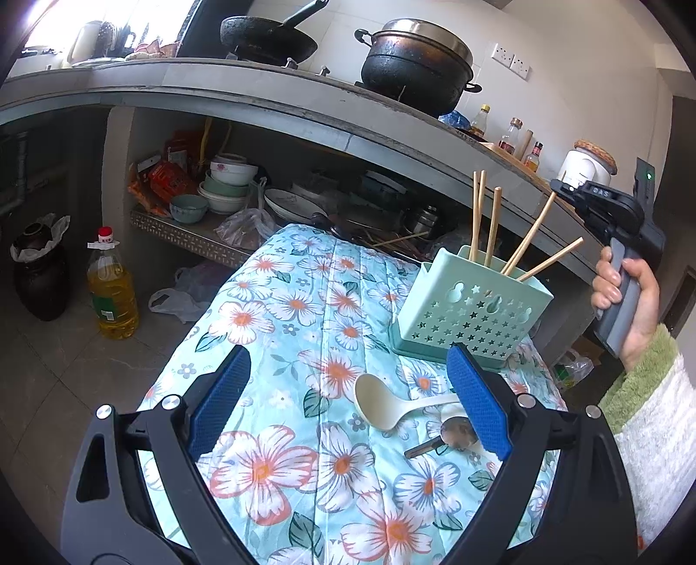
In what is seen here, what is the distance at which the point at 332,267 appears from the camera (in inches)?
16.65

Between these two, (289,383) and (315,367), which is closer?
(289,383)

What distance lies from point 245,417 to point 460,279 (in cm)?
24.5

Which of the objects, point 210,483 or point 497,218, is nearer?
point 210,483

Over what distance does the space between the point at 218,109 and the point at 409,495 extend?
64.4 centimetres

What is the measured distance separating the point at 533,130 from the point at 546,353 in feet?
2.857

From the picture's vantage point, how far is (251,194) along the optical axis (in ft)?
2.305

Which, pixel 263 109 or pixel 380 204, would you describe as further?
pixel 380 204

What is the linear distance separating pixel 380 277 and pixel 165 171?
0.695m

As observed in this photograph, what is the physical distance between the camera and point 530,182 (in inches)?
15.79

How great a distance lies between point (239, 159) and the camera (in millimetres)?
933

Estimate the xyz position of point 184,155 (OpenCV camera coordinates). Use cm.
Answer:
(-56.5, -41.5, 71.9)

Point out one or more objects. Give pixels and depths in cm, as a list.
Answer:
- metal spoon [454, 433]: 21.2 cm
- floral cloth [269, 330]: 25.5 cm
- cream rice spoon [382, 402]: 23.1 cm
- mint-green utensil holder [467, 300]: 28.4 cm

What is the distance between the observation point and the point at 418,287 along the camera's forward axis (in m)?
0.310

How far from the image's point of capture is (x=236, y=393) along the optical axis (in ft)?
0.301

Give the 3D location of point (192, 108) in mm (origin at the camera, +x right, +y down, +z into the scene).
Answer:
(-334, -355, 410)

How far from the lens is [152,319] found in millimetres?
714

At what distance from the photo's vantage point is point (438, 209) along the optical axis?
919 mm
